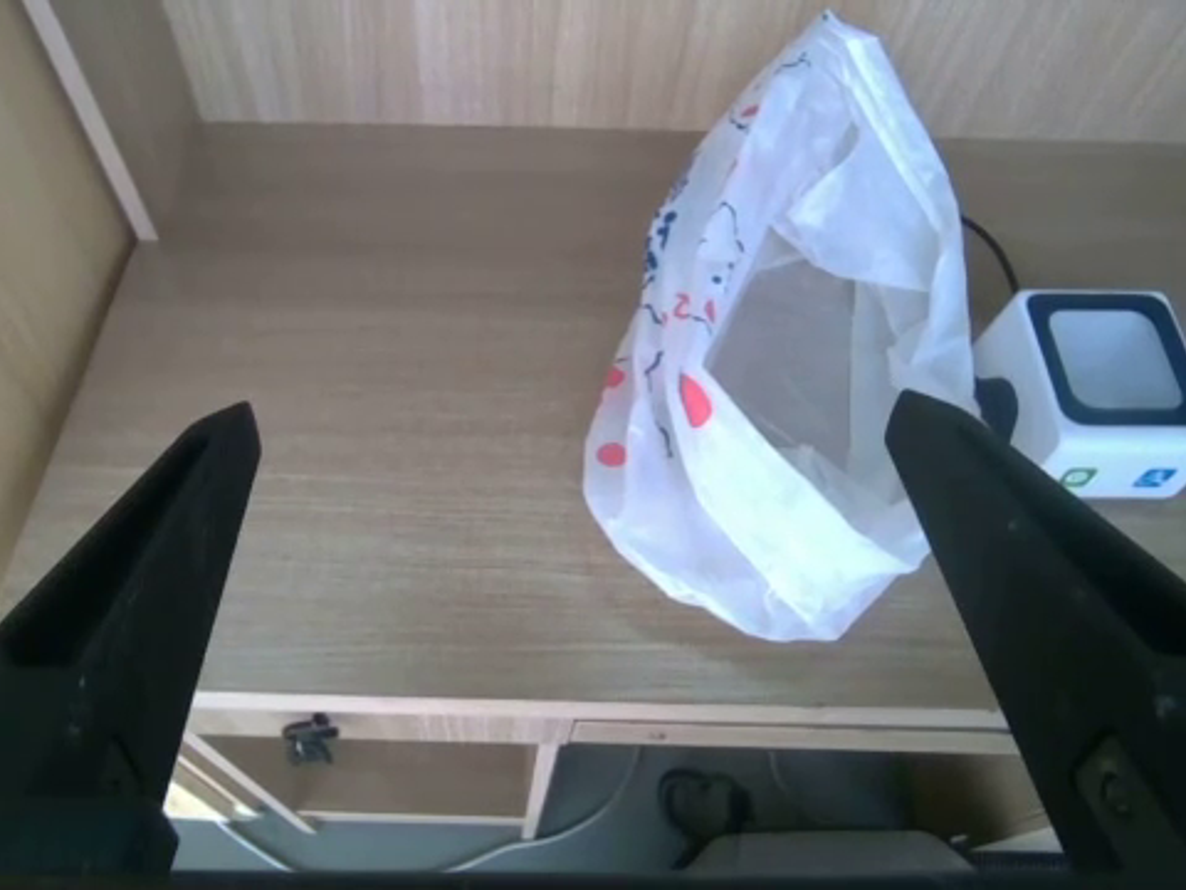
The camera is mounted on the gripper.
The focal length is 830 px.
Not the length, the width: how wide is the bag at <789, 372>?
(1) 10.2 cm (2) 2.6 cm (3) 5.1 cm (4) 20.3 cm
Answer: (4) 20.3 cm
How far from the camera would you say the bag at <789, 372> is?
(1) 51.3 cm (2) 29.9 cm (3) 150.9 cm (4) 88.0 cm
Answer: (1) 51.3 cm
